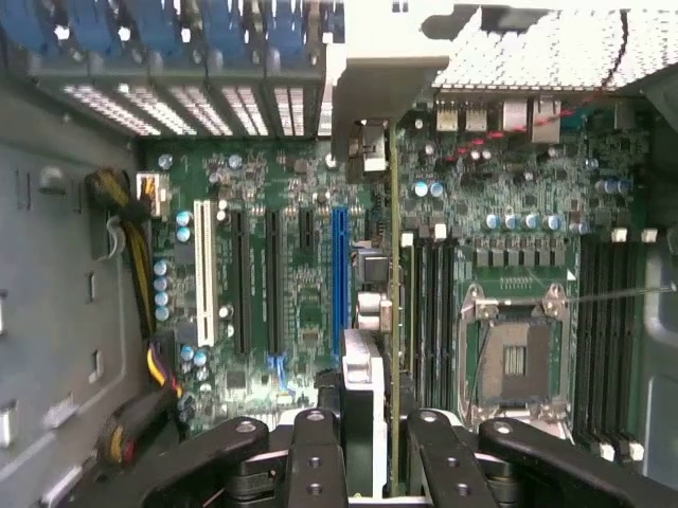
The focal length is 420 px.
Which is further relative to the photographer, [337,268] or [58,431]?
[337,268]

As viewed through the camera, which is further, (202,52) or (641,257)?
(641,257)

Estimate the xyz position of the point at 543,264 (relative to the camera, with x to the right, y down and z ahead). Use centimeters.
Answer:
(13.2, 0.3, 26.6)

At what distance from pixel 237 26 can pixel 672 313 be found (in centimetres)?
30.1

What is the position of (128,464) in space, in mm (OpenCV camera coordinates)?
(-98, 96, 193)

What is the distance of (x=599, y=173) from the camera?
0.27m

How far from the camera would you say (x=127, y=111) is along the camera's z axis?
190mm

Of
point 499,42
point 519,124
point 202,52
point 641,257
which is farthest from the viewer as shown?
point 641,257

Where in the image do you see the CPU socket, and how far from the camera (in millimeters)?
(516, 355), 275 millimeters

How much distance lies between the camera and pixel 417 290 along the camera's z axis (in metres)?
0.27

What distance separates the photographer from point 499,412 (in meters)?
0.28

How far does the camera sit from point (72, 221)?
0.599 feet

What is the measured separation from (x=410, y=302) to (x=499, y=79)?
0.14 metres

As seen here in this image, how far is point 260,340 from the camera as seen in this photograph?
26.3 centimetres

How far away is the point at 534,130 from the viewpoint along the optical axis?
0.776 ft

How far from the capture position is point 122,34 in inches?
5.43

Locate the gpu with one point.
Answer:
[394,307]

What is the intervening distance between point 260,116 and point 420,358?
0.17 meters

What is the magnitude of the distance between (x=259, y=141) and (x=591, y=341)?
0.836 feet
